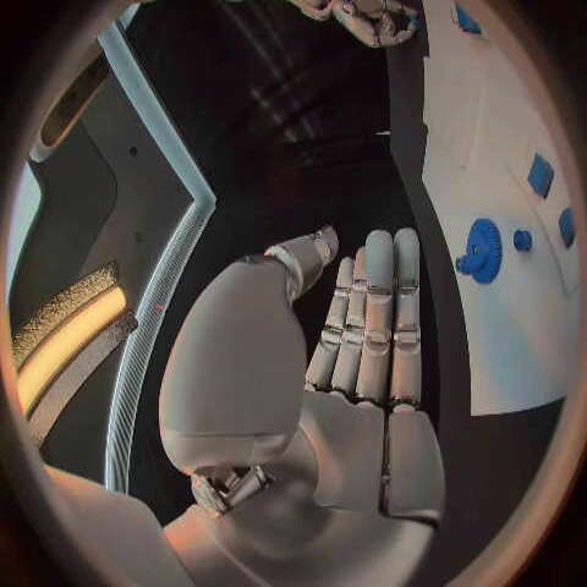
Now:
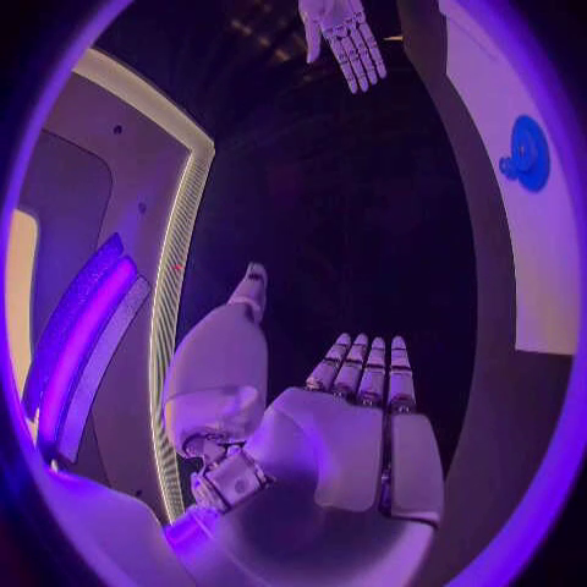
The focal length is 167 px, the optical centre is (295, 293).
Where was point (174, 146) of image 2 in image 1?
[179, 189]
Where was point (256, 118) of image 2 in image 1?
[257, 188]
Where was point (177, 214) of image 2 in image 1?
[169, 257]
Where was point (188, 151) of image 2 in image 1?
[191, 199]
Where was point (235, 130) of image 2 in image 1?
[236, 194]
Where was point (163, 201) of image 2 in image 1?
[158, 238]
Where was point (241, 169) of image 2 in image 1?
[236, 233]
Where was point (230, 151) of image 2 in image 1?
[229, 212]
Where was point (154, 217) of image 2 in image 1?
[147, 251]
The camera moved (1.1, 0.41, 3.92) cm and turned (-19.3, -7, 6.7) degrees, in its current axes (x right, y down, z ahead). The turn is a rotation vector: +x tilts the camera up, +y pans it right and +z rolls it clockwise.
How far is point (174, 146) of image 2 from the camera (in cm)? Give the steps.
Match in image 1: (179, 189)
Lens distortion: too large to triangulate
Depth ≈ 104.6 cm
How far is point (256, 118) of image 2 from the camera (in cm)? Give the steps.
Match in image 1: (257, 188)
Lens distortion: too large to triangulate
Depth ≈ 97.2 cm
